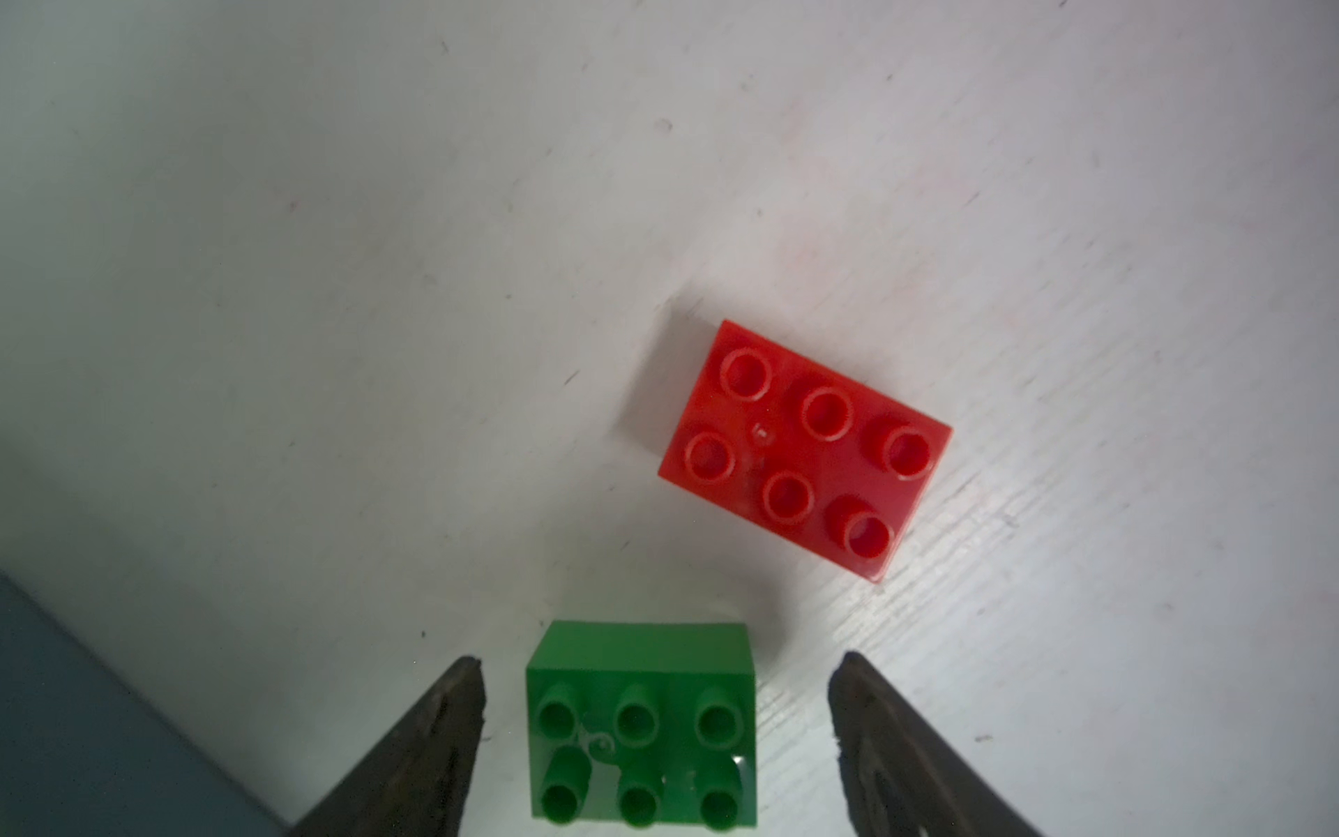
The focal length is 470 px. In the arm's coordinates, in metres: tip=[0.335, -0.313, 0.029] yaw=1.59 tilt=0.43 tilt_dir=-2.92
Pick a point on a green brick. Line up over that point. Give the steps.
Green brick: pixel (642, 725)
Going straight down, the gripper lands at: (662, 677)
Error right in the image ≈ -0.003 m
Error up in the image ≈ -0.008 m
Image right, in the arm's axes = (cos(yaw), sin(yaw)) = (cos(1.59), sin(1.59)) = (-0.019, 1.000)
Image up, in the arm's axes = (-sin(yaw), cos(yaw)) = (-1.000, -0.019)
Move = error right × image right + error up × image up = -0.003 × (-0.019, 1.000) + (-0.008) × (-1.000, -0.019) = (0.008, -0.003) m
Target = tip + move = (0.335, -0.313) + (0.008, -0.003) = (0.343, -0.316) m
Length of the move = √(0.008² + (-0.003)²) = 0.009 m
Lined up before the move (within 0.02 m)? 0.009 < 0.02, so yes
